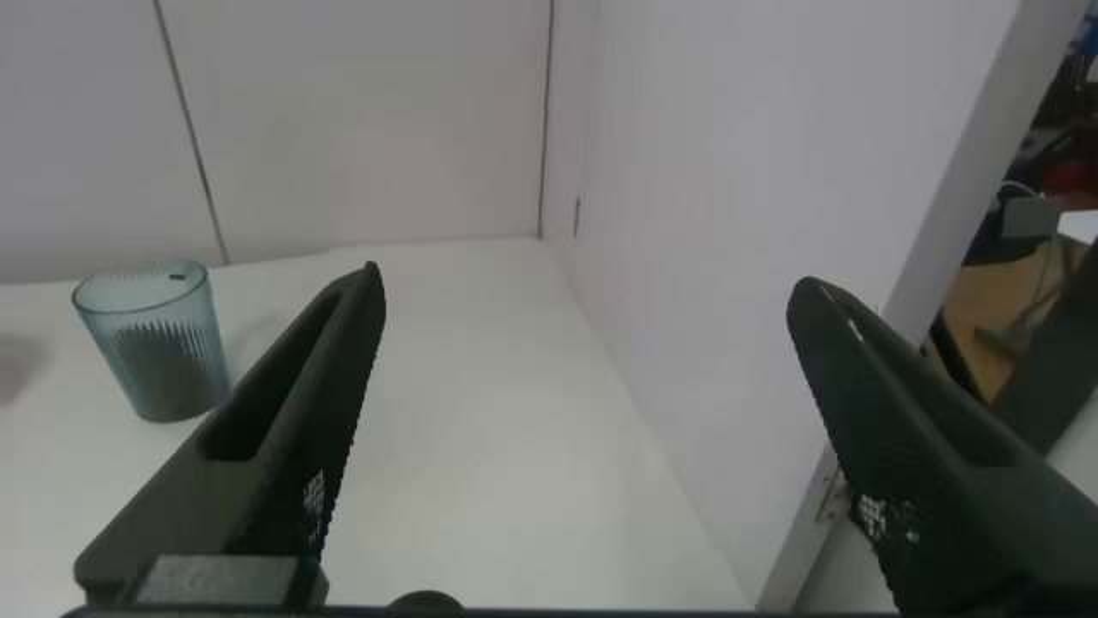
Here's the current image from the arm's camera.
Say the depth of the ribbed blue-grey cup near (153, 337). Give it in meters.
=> The depth is 0.410 meters.
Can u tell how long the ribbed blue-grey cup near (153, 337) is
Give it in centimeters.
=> Somewhere around 12.7 centimeters.
